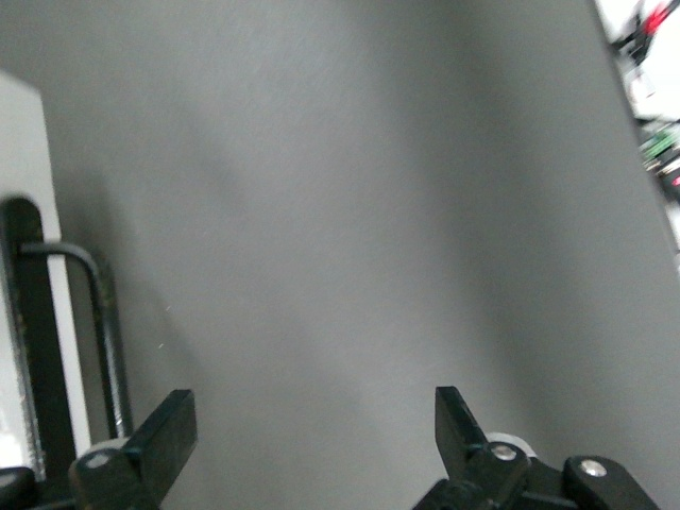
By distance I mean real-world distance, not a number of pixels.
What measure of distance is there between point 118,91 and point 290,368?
25.7cm

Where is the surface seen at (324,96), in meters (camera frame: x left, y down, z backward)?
(0.015, -0.132, -0.331)

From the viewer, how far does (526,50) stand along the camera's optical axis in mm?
351

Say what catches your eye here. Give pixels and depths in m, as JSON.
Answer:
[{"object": "black handle", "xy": [101, 320], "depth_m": 0.186}]

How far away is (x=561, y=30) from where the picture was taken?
1.161ft

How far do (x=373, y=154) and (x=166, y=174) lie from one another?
0.17m

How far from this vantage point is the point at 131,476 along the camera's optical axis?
97mm

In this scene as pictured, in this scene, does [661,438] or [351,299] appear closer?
[351,299]

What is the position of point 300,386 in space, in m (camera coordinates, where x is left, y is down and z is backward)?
(0.037, 0.110, -0.356)

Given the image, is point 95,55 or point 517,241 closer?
point 95,55

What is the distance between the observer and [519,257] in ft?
1.22

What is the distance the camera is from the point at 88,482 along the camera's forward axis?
3.80 inches

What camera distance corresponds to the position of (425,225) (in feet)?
1.17

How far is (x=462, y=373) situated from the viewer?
0.38 m

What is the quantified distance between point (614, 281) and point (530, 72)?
8.26 inches

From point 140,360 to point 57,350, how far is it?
0.15m

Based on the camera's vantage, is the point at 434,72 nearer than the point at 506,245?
Yes

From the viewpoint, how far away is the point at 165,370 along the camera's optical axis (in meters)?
0.34
